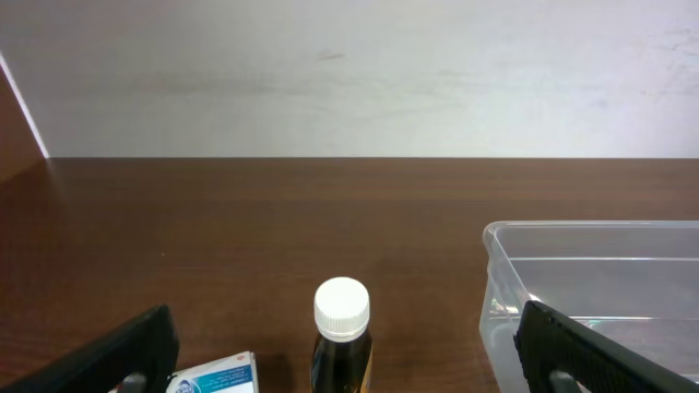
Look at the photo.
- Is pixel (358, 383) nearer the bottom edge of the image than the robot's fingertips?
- yes
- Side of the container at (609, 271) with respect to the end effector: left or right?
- right
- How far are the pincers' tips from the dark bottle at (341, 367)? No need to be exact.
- 11 centimeters
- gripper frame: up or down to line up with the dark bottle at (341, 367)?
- down
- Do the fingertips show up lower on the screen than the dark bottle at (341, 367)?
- no
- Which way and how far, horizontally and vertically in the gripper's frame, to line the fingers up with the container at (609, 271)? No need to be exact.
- 21 centimeters right and 11 centimeters down
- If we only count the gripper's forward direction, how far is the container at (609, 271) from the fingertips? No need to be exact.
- 16 centimeters
